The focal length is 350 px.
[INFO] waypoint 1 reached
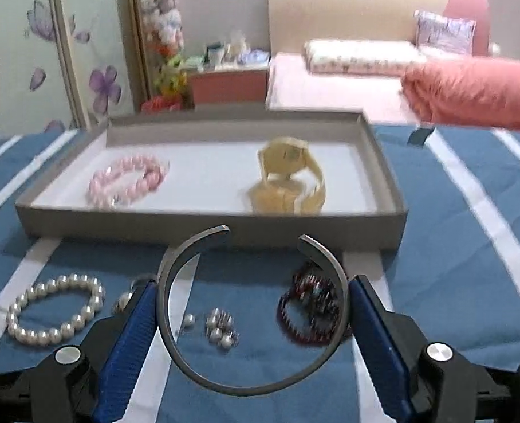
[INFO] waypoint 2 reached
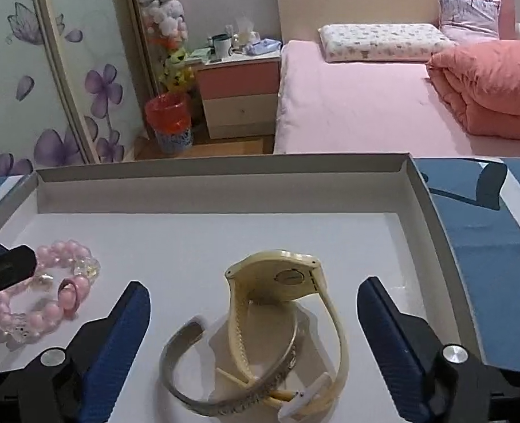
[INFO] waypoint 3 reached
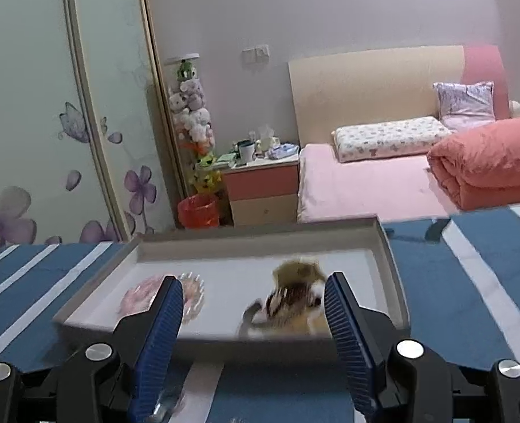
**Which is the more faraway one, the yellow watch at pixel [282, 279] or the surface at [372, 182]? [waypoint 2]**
the surface at [372, 182]

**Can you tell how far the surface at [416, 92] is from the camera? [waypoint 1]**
1.304 m

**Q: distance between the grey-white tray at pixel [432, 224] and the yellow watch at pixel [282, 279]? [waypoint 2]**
0.095 m

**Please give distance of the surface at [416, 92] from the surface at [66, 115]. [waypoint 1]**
1.557 m

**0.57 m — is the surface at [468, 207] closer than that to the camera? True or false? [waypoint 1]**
true

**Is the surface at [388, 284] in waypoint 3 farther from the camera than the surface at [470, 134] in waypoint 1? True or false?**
false

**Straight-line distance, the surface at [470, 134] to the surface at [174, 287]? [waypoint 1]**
0.424 m

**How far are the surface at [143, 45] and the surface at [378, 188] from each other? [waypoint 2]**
2.183 m

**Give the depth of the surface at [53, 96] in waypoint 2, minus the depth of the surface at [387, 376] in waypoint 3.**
1.186 m

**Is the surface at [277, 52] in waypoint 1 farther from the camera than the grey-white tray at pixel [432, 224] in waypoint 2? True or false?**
true

